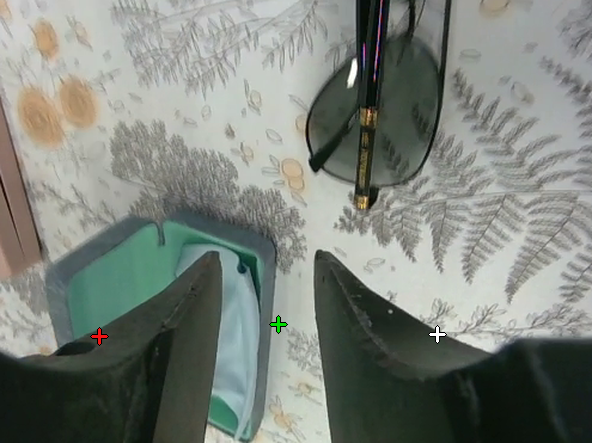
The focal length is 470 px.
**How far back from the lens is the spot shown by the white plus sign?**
3.4 inches.

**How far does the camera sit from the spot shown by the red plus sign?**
3.2 inches.

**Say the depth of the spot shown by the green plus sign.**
11.0 inches.

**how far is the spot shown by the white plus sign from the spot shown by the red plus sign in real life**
2.4 inches.

